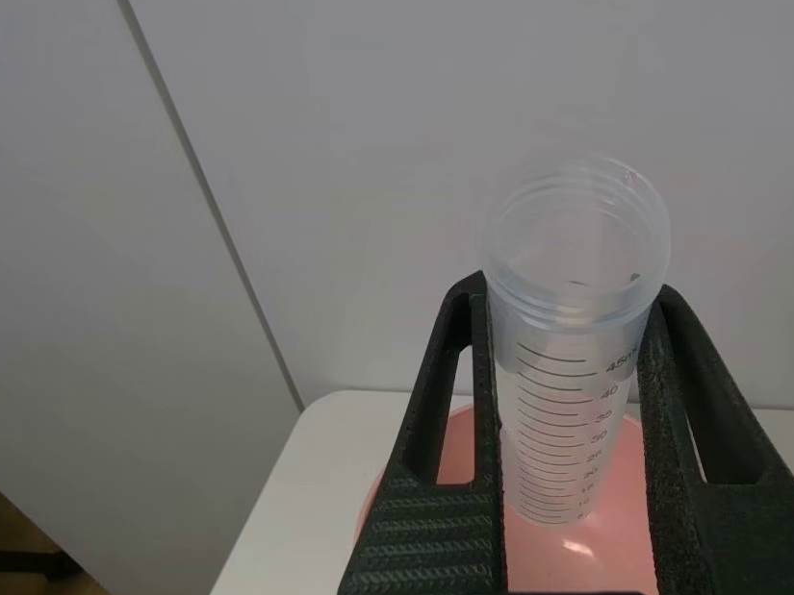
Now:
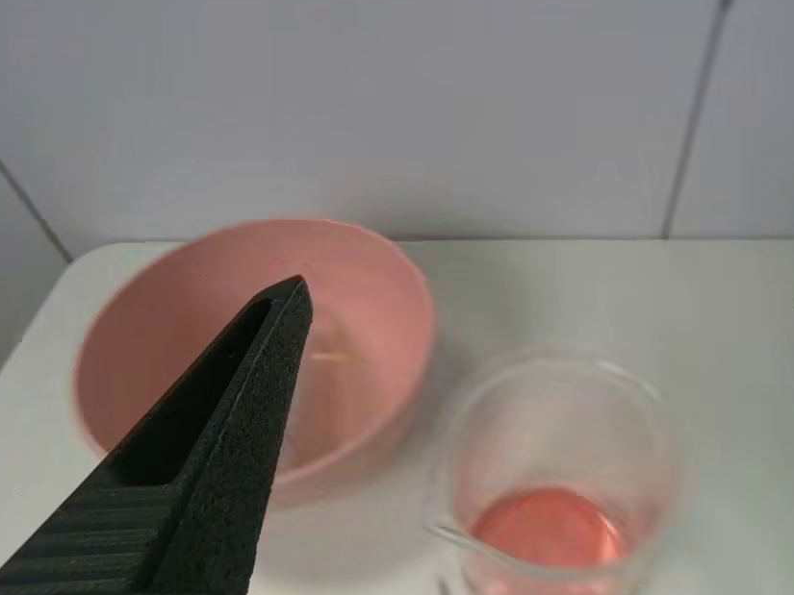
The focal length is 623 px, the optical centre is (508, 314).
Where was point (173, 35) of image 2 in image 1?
[441, 220]
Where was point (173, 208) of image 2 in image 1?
[401, 362]
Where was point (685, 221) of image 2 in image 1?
out of view
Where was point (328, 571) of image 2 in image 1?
out of view
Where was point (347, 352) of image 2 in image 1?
[580, 531]
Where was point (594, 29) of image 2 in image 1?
out of view
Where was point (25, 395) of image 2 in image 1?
[266, 544]
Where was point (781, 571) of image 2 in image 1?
out of view
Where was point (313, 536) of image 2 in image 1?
out of view
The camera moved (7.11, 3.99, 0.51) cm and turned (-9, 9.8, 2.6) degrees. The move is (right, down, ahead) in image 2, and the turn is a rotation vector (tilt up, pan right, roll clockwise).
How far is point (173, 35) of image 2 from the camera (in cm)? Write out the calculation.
Match in image 1: (441, 220)
Lens distortion: small
Corrected for the turn = (441, 220) rotated by (9, -9.8, -2.6) degrees = (318, 117)
Disparity in x = 318 - 173 = 145 px
Pixels from centre = 318 - 508 = -190 px
Depth = (focal length * move right - pixels from centre * move ahead) / disparity = (623 * 7.11 - (-190) * 0.51) / 145 = (4429.53 - (-96.9)) / 145 = 4526.43 / 145 = 31.2 cm
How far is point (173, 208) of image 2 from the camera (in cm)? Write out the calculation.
Match in image 1: (401, 362)
Lens distortion: small
Corrected for the turn = (401, 362) rotated by (9, -9.8, -2.6) degrees = (287, 271)
Disparity in x = 287 - 173 = 114 px
Pixels from centre = 287 - 508 = -221 px
Depth = (focal length * move right - pixels from centre * move ahead) / disparity = (623 * 7.11 - (-221) * 0.51) / 114 = (4429.53 - (-112.71)) / 114 = 4542.24 / 114 = 39.8 cm
